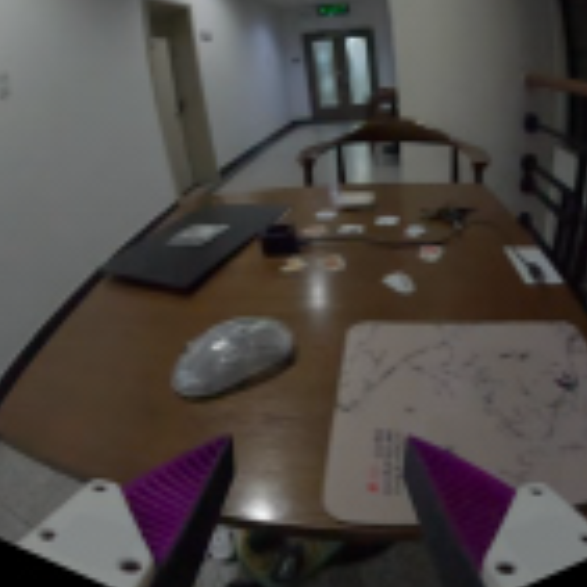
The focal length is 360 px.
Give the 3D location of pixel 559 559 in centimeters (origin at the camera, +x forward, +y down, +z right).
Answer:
(4.9, 6.3, 6.2)

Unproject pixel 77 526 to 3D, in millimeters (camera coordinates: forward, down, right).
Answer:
(69, 61, -60)

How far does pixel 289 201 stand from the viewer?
72.4 centimetres

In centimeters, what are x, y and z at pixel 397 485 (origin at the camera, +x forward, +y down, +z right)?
(21.8, 13.1, 7.0)

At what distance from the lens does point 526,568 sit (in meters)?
0.051

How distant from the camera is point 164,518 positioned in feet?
0.281

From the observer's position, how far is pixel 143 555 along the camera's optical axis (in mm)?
64

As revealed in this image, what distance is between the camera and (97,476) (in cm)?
24.8

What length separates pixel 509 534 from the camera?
0.066 meters

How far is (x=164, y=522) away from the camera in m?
0.083

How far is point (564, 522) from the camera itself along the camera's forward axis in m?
0.063

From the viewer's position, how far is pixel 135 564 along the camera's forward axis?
61 millimetres
